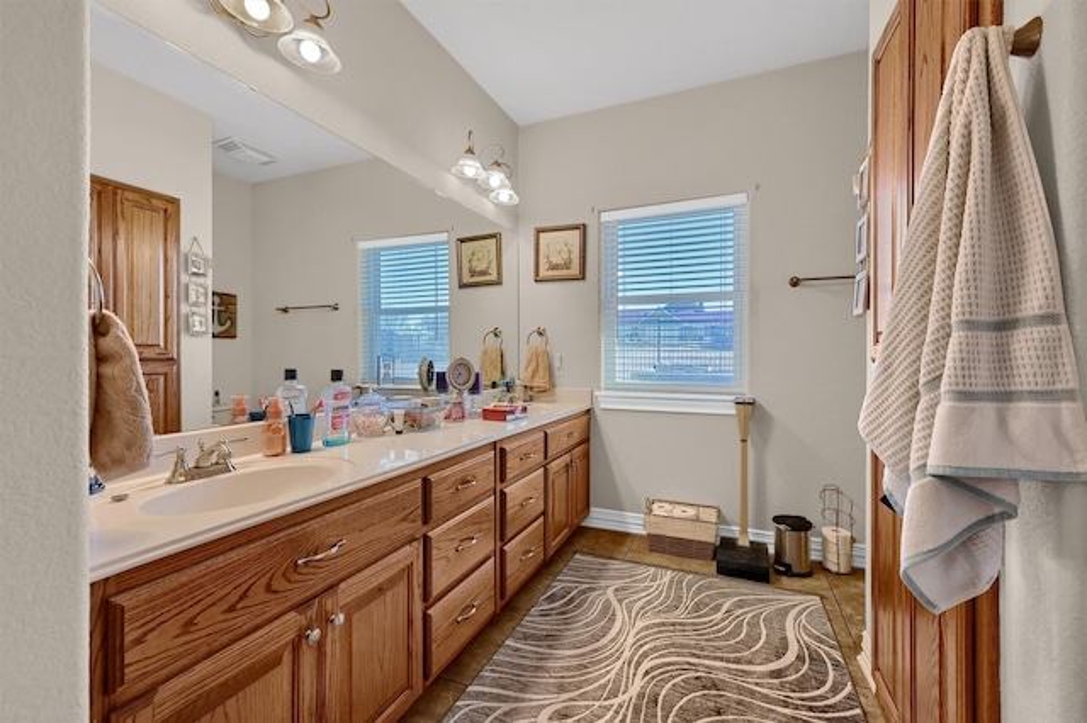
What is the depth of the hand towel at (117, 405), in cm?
71.4
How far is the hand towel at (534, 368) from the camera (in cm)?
307.4
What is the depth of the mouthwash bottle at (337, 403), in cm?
174.9
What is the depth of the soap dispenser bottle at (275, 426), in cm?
150.5
